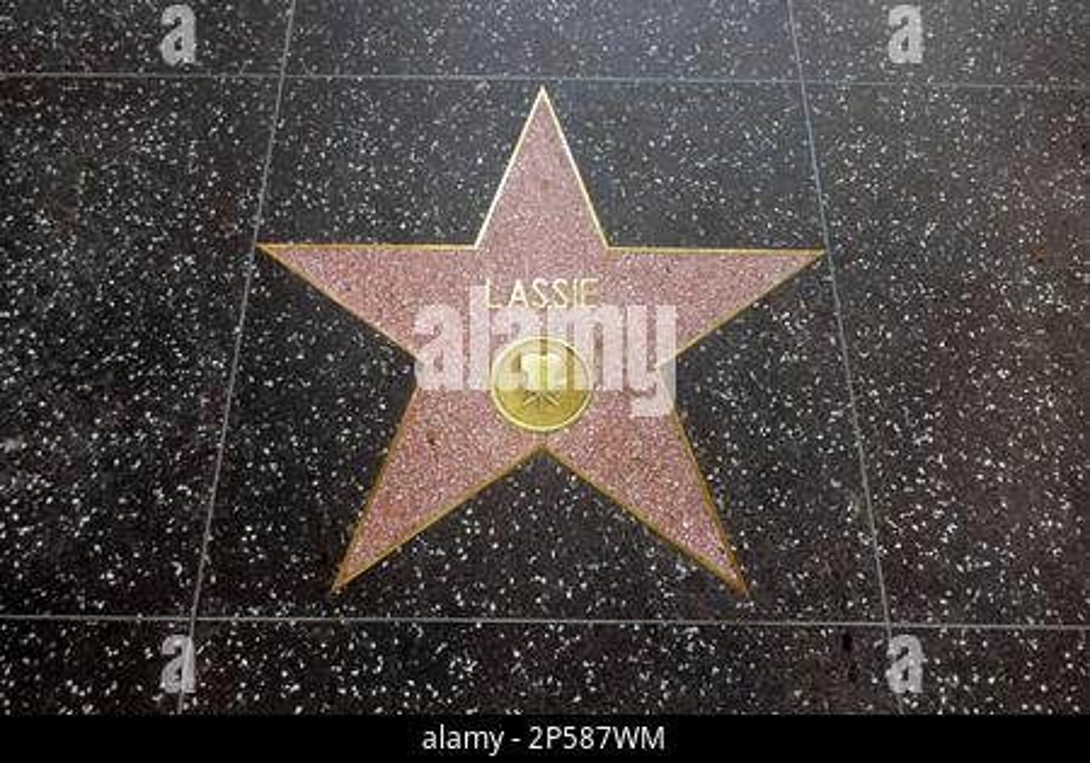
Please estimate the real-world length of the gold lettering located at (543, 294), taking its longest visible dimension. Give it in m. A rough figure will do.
That's around 0.2 m.
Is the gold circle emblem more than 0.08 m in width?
Yep
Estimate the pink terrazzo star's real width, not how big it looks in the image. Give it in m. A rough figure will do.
Looks like 0.9 m.
